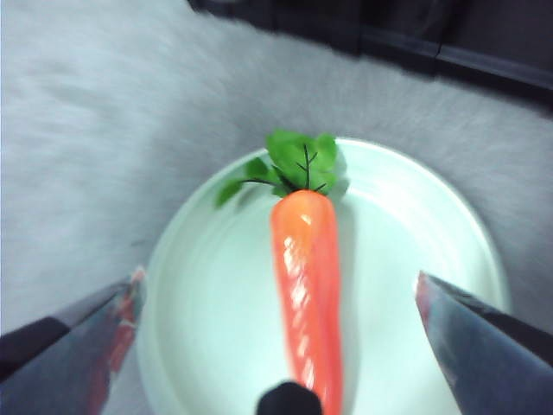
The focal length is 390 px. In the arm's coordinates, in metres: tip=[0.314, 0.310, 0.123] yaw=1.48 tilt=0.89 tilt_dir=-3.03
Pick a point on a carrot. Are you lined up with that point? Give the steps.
Carrot: at (307, 277)
Spot straight below the gripper: (319, 328)
Error right in the picture ≈ -0.004 m
Error up in the picture ≈ 0.026 m
Picture right, in the arm's axes = (cos(yaw), sin(yaw)) = (cos(1.48), sin(1.48)) = (0.091, 0.996)
Picture up, in the arm's axes = (-sin(yaw), cos(yaw)) = (-0.996, 0.091)
Move = error right * picture right + error up * picture up = -0.004 * (0.091, 0.996) + 0.026 * (-0.996, 0.091) = (-0.026, -0.002) m
New position = tip + move = (0.314, 0.310) + (-0.026, -0.002) = (0.288, 0.308) m
Length of the move = sqrt((-0.026)^2 + (-0.002)^2) = 0.026 m
Lined up (within 0.02 m)? 0.026 >= 0.02, so no
